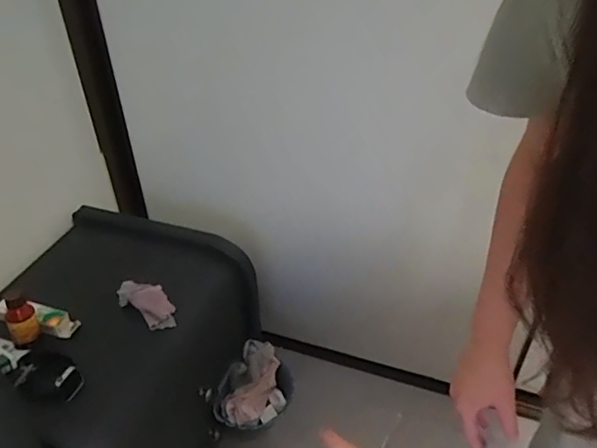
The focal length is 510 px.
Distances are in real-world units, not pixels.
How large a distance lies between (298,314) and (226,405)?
35.4 centimetres

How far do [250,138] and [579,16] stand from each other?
1476 millimetres

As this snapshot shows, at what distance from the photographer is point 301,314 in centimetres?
132.1

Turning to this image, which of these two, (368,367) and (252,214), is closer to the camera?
(368,367)

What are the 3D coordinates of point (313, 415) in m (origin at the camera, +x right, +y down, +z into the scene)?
(0.040, 0.507, 1.369)

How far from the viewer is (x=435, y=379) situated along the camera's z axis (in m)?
1.278

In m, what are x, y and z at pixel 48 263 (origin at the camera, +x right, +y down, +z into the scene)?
(-0.488, 0.076, 0.982)

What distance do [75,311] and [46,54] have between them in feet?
1.459

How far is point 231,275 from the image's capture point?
3.508 feet

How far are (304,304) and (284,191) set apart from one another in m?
0.641

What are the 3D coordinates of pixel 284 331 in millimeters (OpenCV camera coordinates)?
(-36, 277, 1319)

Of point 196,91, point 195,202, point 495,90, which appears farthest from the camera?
point 195,202

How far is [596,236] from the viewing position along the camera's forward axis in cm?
26.6

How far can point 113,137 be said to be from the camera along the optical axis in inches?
51.54

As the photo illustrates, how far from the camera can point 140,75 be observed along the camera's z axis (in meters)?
1.177

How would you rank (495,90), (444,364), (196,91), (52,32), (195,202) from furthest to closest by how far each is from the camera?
1. (195,202)
2. (196,91)
3. (444,364)
4. (52,32)
5. (495,90)

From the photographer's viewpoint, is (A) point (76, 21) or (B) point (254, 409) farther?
(B) point (254, 409)

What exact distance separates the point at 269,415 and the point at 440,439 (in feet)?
1.637

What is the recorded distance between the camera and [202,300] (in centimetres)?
102.6

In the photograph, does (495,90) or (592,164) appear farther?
(495,90)

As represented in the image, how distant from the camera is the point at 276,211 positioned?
1.888 meters

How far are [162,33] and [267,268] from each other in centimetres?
64.8

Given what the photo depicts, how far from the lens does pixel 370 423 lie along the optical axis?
1352mm
